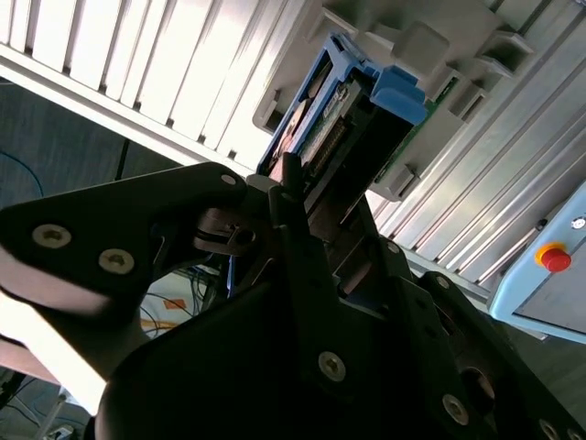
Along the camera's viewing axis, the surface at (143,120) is 16.5 inches out.
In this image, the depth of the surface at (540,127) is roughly 16.1 inches.
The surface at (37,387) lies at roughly 77.7 inches from the camera.
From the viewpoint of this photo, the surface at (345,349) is 2.8 inches away.
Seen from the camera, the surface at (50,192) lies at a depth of 56.2 inches.
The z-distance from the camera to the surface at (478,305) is 21.9 inches.
